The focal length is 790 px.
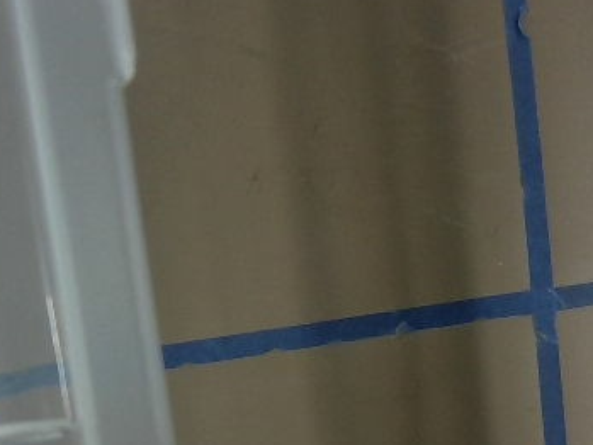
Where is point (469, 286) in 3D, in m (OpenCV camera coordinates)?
(0.072, 0.027, 0.327)

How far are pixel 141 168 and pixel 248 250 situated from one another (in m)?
0.053

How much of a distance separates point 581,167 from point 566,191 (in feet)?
0.039

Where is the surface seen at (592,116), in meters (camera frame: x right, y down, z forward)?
(0.123, -0.044, 0.332)

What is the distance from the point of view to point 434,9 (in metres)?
0.321

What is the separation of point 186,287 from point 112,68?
0.293 ft

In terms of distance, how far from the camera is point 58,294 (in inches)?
11.94

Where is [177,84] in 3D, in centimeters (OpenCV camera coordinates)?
(-4.6, -5.4, 30.9)

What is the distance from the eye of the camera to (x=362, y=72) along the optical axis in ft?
1.045

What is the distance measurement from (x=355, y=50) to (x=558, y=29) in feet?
0.278

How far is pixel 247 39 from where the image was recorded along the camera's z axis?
0.312 m

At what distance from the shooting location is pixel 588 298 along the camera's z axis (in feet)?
1.097

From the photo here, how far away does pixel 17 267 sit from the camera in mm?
302

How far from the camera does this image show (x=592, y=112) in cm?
33.2

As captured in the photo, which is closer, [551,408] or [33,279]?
[33,279]

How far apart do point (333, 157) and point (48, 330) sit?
0.433ft

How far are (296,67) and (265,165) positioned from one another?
0.041 metres

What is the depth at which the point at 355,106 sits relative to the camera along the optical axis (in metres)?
0.319

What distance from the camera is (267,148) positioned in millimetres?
314

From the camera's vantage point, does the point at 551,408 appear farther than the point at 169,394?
Yes

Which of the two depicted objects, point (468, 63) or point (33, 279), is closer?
point (33, 279)
